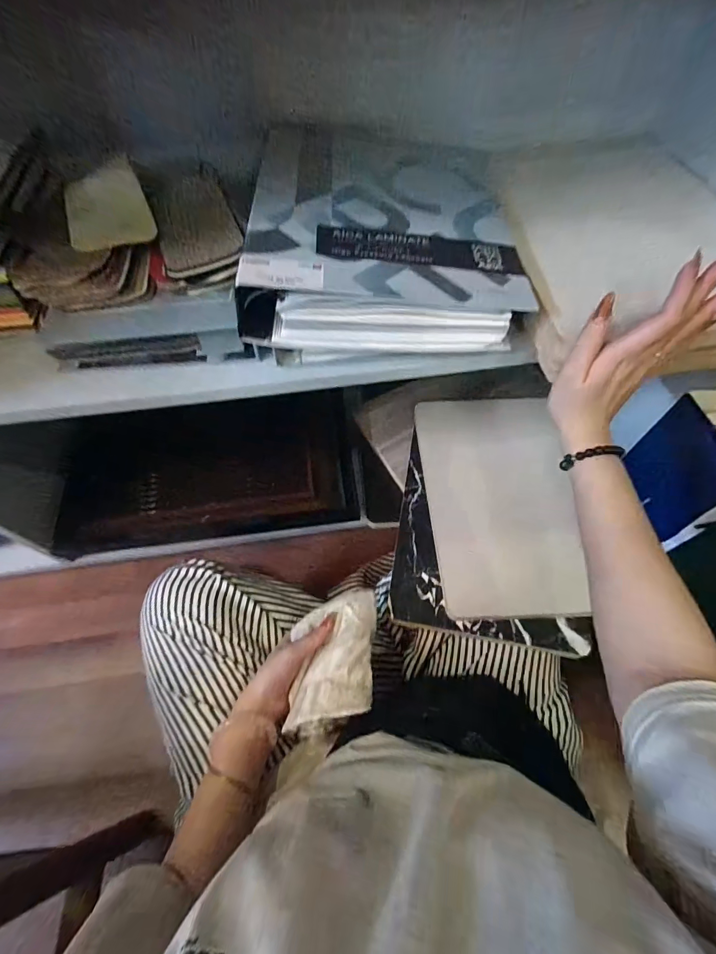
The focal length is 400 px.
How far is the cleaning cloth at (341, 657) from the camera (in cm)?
44.5
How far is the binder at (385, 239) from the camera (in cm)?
42.3
